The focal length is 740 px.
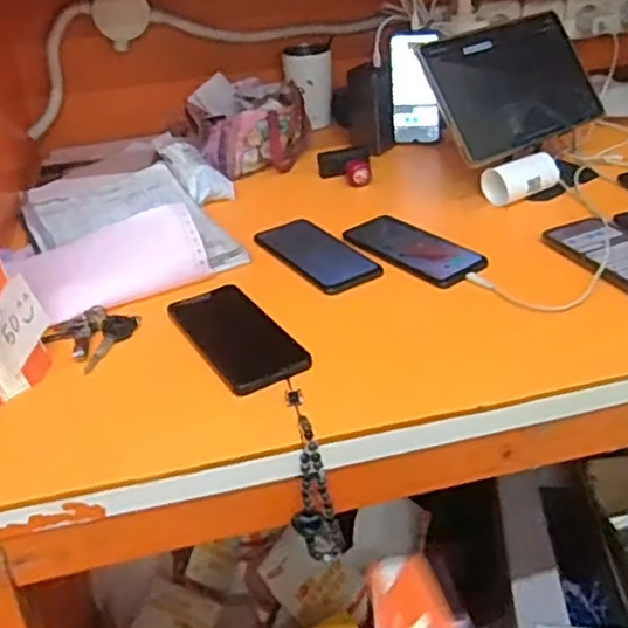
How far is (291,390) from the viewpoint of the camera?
64.1 centimetres

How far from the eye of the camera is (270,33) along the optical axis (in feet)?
3.810

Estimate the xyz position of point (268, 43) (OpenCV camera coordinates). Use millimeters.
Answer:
(-74, -442, 1166)

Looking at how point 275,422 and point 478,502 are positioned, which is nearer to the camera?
point 275,422

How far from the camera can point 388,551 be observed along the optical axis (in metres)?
1.297

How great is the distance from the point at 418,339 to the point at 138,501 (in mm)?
287

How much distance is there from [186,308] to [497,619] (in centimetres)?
83.5

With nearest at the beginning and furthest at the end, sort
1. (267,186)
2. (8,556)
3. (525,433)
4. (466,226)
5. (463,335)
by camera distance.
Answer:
(8,556), (525,433), (463,335), (466,226), (267,186)

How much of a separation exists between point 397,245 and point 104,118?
0.606 meters

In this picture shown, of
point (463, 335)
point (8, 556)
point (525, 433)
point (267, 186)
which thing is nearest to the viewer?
point (8, 556)

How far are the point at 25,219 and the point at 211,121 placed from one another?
0.293m

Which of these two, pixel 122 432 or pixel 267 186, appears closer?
pixel 122 432

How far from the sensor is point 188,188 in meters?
0.998

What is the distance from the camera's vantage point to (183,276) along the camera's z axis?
78.3 cm

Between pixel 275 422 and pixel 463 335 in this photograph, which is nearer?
pixel 275 422

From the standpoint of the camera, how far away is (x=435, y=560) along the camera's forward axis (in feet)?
4.279

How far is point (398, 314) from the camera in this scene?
73.7 cm

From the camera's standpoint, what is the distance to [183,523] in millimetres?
608

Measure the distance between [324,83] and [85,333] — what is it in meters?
0.649

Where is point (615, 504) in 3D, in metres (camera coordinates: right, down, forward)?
(0.470, 0.291, 1.204)

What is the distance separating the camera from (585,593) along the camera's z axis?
1.102m

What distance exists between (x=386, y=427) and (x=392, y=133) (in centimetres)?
62.9

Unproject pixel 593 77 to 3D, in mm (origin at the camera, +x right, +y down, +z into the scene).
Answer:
(482, -408, 1237)
